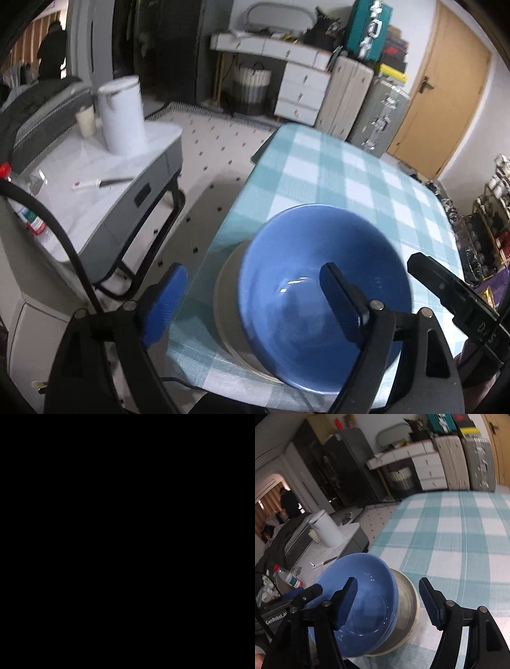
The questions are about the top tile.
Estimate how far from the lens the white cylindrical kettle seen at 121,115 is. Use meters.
Looks like 0.401 meters.
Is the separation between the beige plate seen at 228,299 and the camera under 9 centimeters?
No
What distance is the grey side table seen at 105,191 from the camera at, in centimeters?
It's about 39.4 centimeters away.
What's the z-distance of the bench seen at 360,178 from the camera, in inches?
17.7 inches.
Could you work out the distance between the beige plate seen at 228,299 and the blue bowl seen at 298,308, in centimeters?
Just about 7.2 centimeters.
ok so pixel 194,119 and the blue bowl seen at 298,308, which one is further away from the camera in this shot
Probably pixel 194,119.
